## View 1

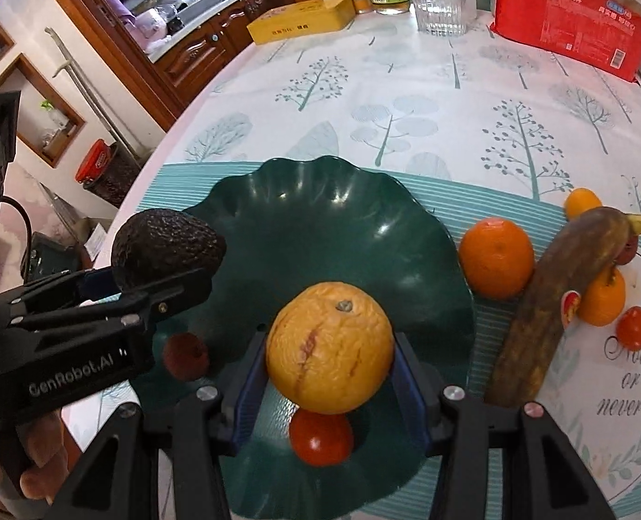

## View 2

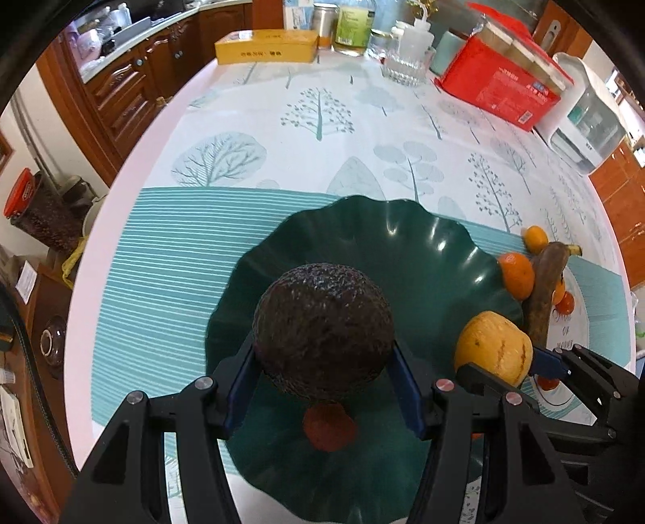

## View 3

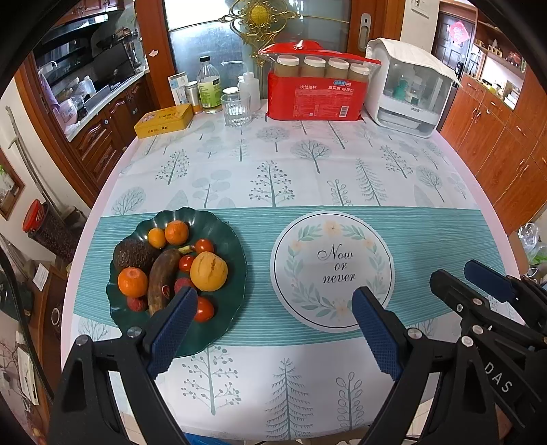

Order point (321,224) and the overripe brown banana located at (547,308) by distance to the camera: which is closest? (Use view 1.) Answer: The overripe brown banana located at (547,308)
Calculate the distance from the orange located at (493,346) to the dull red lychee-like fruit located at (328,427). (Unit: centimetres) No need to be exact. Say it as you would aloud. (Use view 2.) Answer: Eleven centimetres
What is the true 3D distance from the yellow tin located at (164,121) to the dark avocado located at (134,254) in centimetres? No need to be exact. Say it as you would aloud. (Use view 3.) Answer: Forty-five centimetres
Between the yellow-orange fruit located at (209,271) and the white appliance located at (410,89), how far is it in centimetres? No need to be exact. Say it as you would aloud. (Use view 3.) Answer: Seventy-one centimetres
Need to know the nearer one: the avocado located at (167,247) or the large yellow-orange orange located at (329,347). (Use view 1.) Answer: The large yellow-orange orange
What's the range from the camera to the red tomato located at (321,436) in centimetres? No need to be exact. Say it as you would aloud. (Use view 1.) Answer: Twelve centimetres
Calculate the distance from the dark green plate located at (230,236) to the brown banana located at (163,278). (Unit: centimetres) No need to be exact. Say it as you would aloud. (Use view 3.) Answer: Twelve centimetres
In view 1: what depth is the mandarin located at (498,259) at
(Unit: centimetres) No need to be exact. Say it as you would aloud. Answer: Twelve centimetres
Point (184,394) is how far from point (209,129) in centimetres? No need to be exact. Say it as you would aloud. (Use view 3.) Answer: Sixty-one centimetres
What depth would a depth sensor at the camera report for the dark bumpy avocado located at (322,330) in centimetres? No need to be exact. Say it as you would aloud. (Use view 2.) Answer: Nine centimetres
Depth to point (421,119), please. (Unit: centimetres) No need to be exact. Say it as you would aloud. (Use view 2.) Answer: Twenty-eight centimetres
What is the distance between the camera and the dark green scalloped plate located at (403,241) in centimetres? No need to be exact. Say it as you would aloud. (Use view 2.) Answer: Eighteen centimetres
